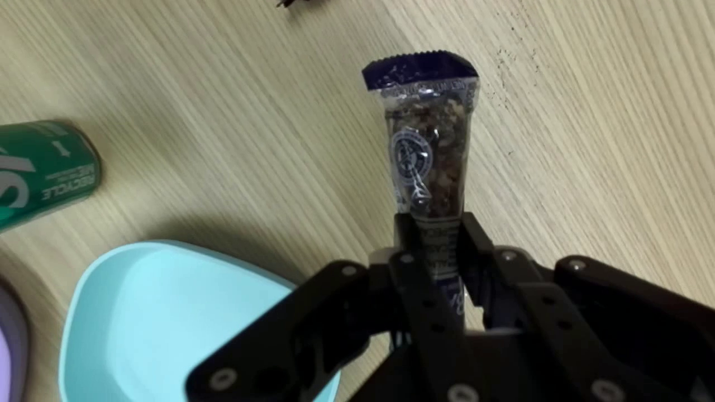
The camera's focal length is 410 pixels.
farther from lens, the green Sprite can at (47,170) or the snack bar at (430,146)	the green Sprite can
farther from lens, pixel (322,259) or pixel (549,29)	pixel (322,259)
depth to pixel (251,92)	25.7 centimetres
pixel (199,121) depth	26.4 centimetres
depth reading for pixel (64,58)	25.9 centimetres
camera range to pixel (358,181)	26.7 centimetres
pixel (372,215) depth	27.2 centimetres
